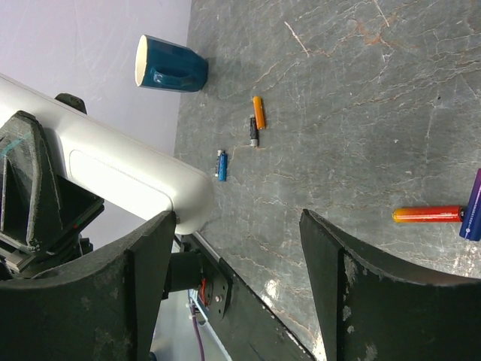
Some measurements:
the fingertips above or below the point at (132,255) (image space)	above
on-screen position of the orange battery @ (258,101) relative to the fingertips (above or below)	above
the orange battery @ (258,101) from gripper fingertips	25.5 cm
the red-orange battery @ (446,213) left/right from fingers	right: 13.3 cm
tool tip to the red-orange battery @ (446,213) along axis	1.8 cm
